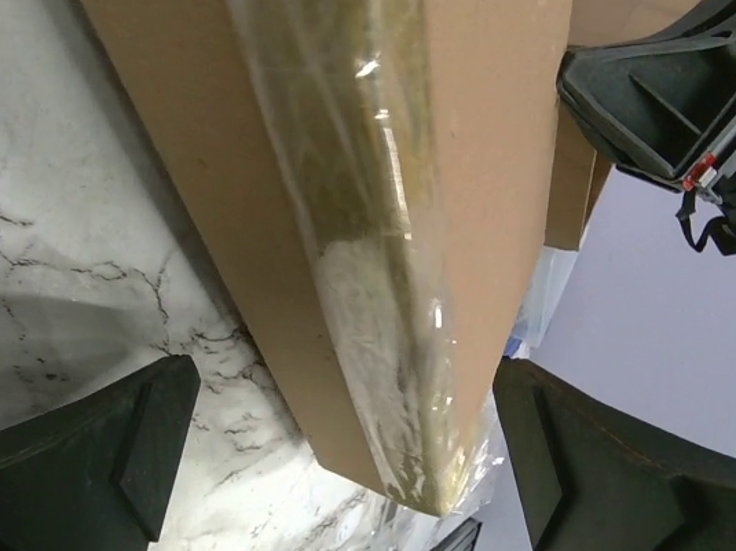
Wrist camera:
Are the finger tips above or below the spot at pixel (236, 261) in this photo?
The finger tips appear below the spot at pixel (236, 261) in the photo.
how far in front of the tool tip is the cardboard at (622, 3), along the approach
That'd be 376 mm.
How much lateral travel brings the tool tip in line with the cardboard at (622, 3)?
210 mm right, more or less.
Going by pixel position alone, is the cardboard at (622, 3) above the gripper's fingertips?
Yes.
